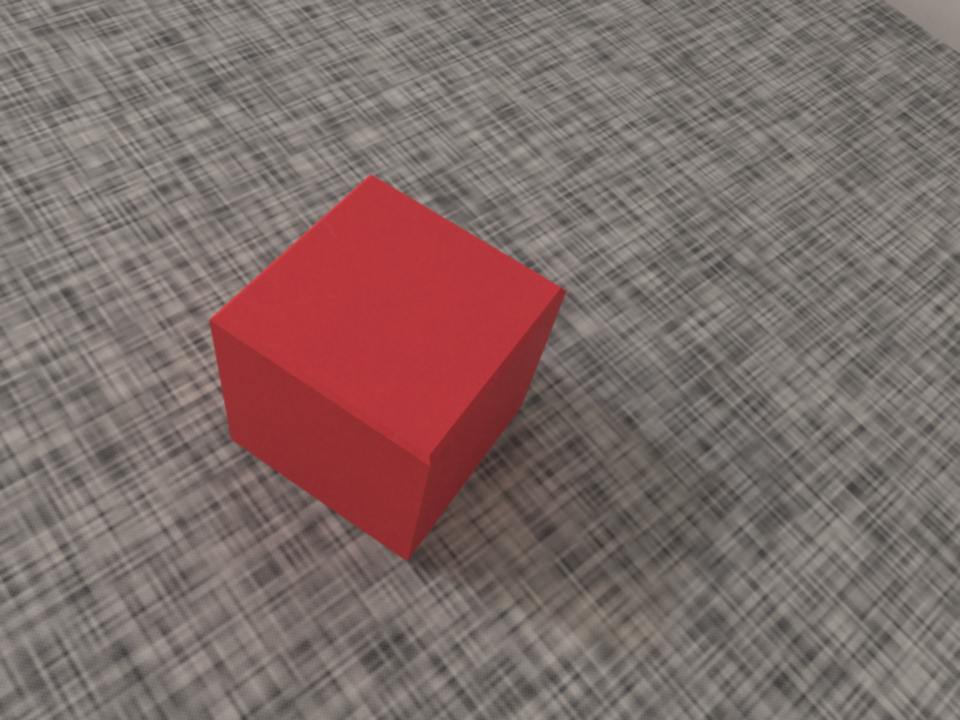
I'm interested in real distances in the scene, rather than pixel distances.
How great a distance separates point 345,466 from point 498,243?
11.4cm

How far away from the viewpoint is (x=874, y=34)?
391 millimetres

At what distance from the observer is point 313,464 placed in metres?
0.209

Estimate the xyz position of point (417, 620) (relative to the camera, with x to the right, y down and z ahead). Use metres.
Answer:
(-0.016, 0.065, 0.212)

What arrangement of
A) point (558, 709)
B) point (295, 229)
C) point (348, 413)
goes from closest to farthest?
point (348, 413) < point (558, 709) < point (295, 229)

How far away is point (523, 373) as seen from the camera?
216 mm

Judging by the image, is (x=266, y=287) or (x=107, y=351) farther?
(x=107, y=351)

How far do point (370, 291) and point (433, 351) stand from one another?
0.021 m

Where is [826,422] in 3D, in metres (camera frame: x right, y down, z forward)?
(0.108, 0.020, 0.266)

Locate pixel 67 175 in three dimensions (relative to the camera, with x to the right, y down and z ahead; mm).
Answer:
(-132, -59, 272)

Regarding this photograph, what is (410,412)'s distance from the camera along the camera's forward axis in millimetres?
178

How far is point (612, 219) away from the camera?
0.300m

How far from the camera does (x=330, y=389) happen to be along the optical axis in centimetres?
17.8

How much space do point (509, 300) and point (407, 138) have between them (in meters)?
0.131

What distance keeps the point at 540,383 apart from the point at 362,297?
0.269 feet

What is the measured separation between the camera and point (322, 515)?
22.4 cm

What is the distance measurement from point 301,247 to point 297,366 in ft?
0.107

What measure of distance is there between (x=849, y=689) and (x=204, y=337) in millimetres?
200

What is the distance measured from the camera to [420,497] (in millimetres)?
186

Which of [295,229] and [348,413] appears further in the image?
[295,229]

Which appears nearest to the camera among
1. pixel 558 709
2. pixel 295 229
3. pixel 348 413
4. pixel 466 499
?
pixel 348 413

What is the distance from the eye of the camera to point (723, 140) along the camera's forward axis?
333mm
